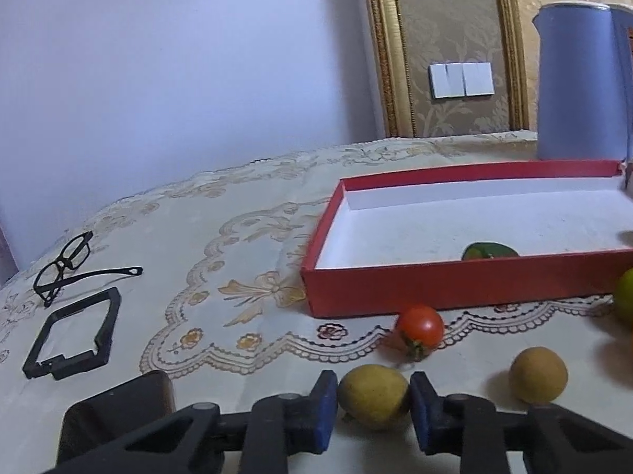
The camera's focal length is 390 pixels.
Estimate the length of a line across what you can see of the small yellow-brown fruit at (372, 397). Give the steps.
True span ≈ 2.6 cm
Endpoints: (371, 429), (374, 364)
Span in pixels = √((374 - 371)² + (429 - 364)²) = 65 px
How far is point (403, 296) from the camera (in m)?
0.23
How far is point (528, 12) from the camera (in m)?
0.86
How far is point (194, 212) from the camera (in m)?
0.49
